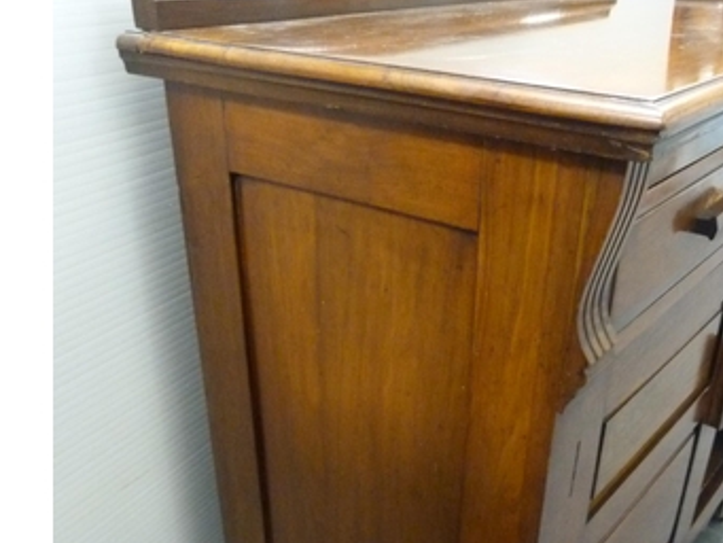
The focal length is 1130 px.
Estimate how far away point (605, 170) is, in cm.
95.8
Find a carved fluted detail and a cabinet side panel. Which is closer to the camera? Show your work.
Carved fluted detail: pixel (607, 270), depth ≈ 101.7 cm
Cabinet side panel: pixel (361, 440), depth ≈ 128.7 cm
Comparison: 101.7 < 128.7
Closer to the camera: carved fluted detail
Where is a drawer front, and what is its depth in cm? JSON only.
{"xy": [694, 221], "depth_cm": 114.8}
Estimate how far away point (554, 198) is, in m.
0.990
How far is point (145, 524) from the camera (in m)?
1.580
